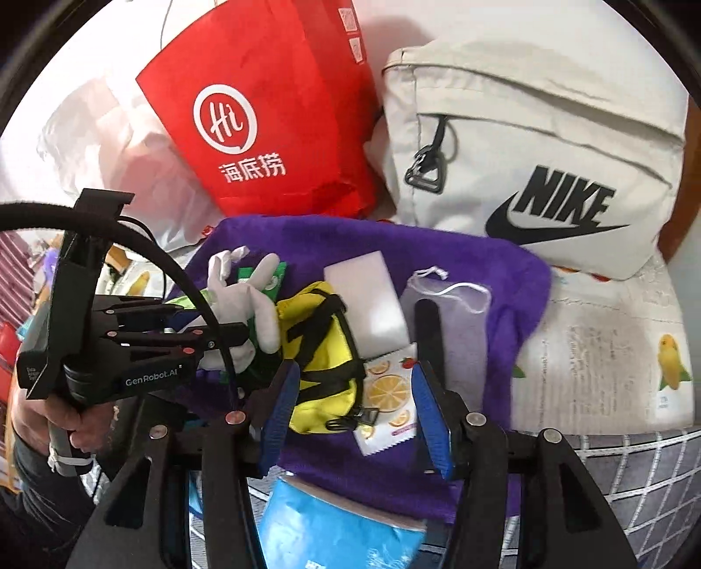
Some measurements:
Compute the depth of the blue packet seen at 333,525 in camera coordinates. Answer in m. 0.100 m from the camera.
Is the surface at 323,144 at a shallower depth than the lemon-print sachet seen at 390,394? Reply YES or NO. NO
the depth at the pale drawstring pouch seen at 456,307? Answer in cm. Looks like 19.9 cm.
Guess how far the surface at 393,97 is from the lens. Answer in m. It's 0.182 m away.
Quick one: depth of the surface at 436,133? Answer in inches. Close to 6.9 in.
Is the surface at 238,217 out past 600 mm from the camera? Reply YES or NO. NO
